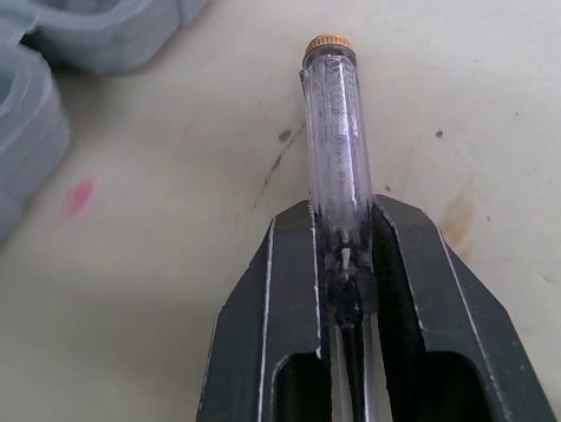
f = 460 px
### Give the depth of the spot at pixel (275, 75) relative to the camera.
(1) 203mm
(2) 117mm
(2)

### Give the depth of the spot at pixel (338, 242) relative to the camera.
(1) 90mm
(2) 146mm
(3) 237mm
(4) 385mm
(1)

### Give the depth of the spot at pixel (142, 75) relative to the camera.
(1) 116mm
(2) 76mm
(1)

